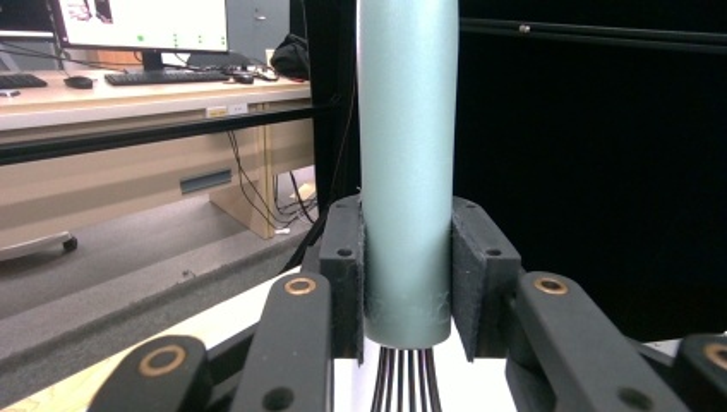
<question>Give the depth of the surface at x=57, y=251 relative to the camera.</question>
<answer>Approximately 1.68 m.</answer>
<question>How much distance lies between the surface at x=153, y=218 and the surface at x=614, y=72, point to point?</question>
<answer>Approximately 2.09 m.</answer>
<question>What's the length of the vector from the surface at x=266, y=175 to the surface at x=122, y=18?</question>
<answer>Approximately 0.82 m.</answer>
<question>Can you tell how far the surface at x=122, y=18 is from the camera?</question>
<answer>Approximately 1.42 m.</answer>
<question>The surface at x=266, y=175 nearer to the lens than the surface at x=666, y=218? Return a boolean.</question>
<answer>False</answer>
